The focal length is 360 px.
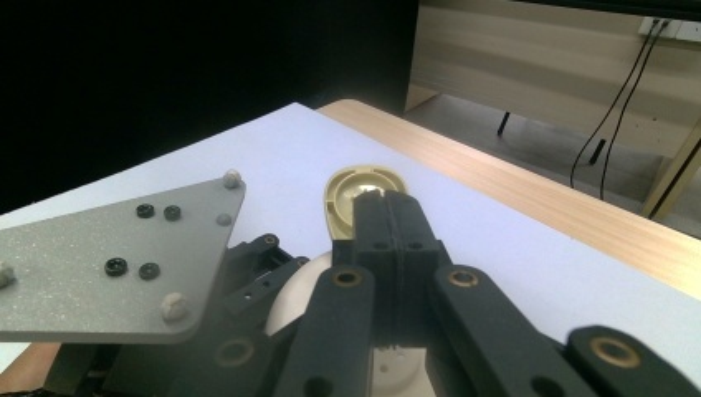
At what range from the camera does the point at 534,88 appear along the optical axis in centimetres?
130.0

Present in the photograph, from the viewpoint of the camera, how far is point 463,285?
0.227 ft

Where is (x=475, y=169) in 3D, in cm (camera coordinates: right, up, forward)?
(14.8, 3.4, 42.4)

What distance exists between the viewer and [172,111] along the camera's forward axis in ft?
2.45

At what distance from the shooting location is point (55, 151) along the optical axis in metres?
0.62

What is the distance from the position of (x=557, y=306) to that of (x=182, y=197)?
0.839ft

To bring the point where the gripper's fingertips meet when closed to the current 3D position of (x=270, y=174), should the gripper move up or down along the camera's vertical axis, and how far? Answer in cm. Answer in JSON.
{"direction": "up", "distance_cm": 3.2}

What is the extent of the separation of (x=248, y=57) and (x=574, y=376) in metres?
0.90

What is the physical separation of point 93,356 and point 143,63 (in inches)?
28.18

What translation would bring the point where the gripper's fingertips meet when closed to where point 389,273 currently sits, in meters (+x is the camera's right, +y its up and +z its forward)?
(0.000, -0.010, -0.032)

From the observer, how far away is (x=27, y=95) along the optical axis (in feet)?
1.86

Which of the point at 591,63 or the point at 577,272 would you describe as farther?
the point at 591,63

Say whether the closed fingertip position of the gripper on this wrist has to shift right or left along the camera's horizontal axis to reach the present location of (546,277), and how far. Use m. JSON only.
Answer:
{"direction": "right", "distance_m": 0.141}

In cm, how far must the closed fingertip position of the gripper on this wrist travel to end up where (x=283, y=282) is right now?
7.4

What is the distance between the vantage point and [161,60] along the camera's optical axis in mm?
691

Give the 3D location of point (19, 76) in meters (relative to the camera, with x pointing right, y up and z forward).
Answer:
(-0.511, 0.187, 0.552)

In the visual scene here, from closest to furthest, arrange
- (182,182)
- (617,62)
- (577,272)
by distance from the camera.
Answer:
(577,272) < (182,182) < (617,62)

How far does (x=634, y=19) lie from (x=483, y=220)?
3.702ft

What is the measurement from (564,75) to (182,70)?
1.19m

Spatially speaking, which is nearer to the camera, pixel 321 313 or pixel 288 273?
pixel 321 313

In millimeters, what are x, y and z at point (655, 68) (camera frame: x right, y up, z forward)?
(900, 381, 1051)

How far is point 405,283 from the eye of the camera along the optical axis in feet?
0.26

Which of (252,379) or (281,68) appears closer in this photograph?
(252,379)

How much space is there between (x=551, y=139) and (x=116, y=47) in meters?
1.72

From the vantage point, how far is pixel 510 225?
0.32 m

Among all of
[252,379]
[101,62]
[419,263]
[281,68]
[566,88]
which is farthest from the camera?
[566,88]

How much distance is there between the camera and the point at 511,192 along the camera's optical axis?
39.0 cm
